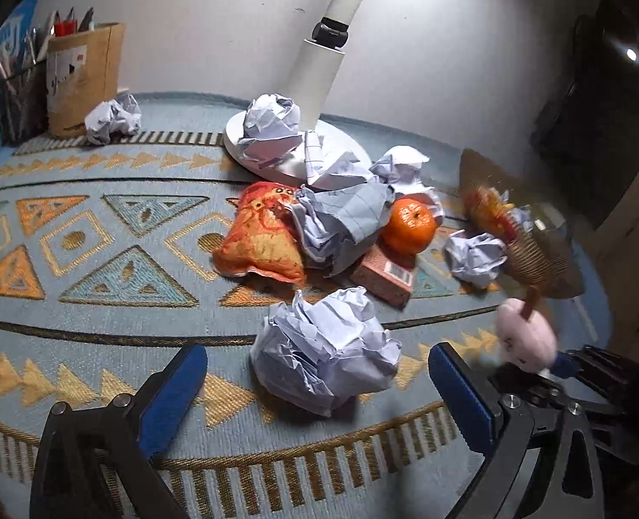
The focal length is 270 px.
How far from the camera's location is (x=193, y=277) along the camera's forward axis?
0.139m

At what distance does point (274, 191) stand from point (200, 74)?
23.0 cm

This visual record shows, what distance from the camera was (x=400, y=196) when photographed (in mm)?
186

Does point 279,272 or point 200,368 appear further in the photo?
point 279,272

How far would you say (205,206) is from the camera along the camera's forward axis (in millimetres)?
175

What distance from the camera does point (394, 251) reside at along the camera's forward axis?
18.4 centimetres

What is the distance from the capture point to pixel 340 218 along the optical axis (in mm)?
138

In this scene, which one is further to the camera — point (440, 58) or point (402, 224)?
point (440, 58)

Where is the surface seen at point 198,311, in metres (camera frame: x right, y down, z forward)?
(-0.064, 0.027, 0.128)

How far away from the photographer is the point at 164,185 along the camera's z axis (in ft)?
0.568

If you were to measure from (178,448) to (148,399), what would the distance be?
0.141ft

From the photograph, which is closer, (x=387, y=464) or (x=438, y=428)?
(x=387, y=464)

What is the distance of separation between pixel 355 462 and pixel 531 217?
0.433 m

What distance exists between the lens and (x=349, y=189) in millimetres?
153

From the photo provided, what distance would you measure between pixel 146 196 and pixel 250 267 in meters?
0.103

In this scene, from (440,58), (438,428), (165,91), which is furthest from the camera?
(440,58)

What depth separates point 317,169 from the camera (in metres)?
0.187

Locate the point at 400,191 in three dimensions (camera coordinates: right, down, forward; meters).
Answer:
(0.060, -0.050, 0.186)

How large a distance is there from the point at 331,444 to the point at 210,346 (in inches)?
3.06

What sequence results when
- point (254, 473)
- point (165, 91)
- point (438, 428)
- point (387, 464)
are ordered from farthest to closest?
point (165, 91), point (438, 428), point (387, 464), point (254, 473)

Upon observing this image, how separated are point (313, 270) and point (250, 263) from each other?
1.84 inches

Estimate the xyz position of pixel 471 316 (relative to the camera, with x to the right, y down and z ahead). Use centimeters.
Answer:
(13.6, 5.0, 20.6)

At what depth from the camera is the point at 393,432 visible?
4.73 inches
